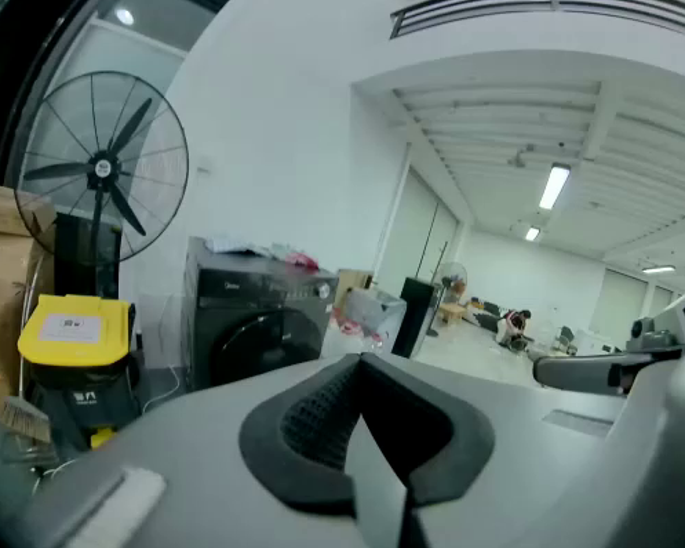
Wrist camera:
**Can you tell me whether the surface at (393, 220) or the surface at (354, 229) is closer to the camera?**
The surface at (354, 229)

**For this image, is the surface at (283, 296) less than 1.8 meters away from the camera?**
Yes

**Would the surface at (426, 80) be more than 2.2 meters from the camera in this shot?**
No

